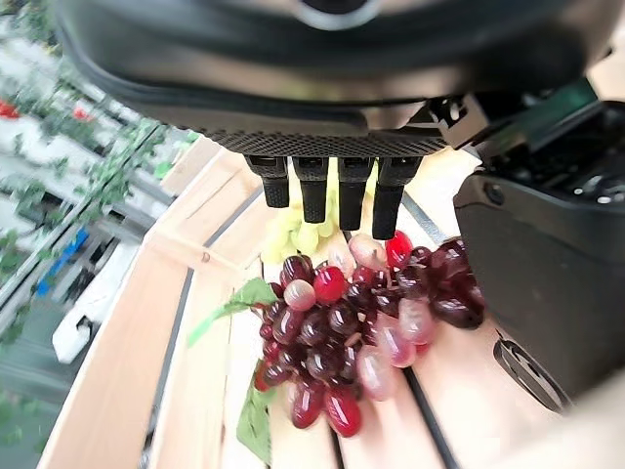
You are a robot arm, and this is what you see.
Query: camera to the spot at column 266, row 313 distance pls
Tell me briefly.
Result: The spot at column 266, row 313 is at a depth of 25.2 centimeters.
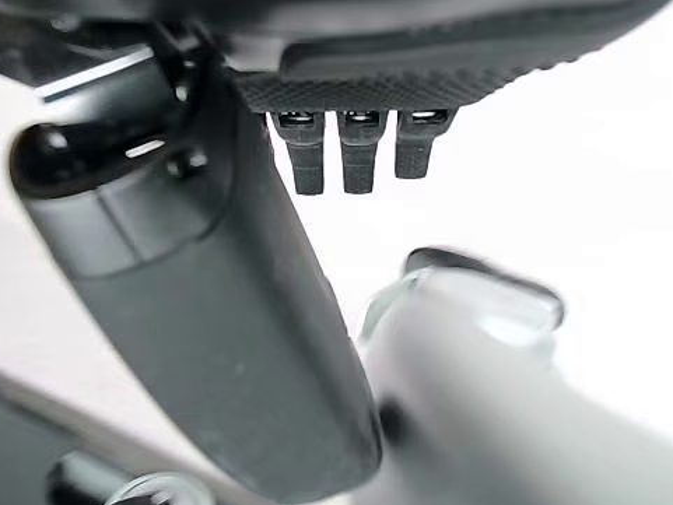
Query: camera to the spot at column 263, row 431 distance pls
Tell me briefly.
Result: The spot at column 263, row 431 is at a depth of 8.1 centimeters.
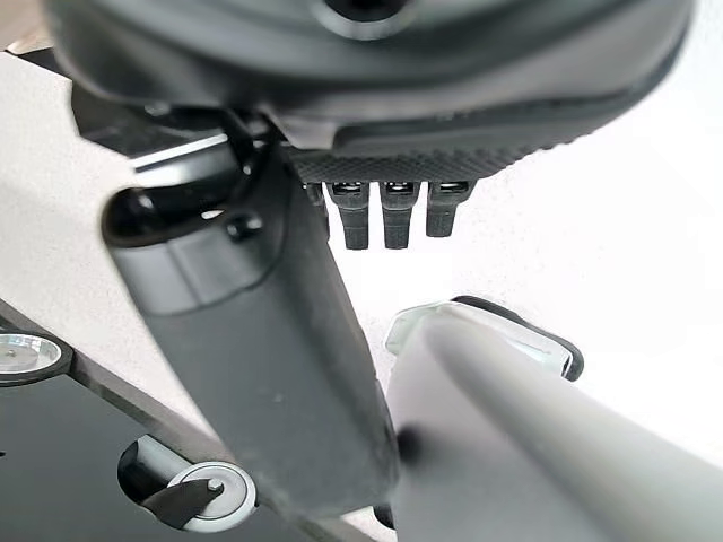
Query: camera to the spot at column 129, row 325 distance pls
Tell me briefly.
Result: The spot at column 129, row 325 is at a depth of 67.7 centimeters.
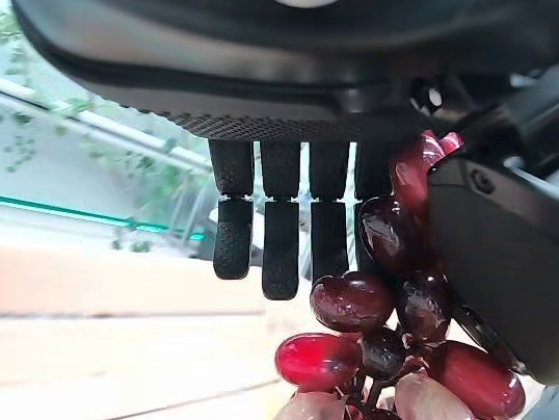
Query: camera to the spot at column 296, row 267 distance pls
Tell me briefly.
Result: The spot at column 296, row 267 is at a depth of 13.2 centimeters.
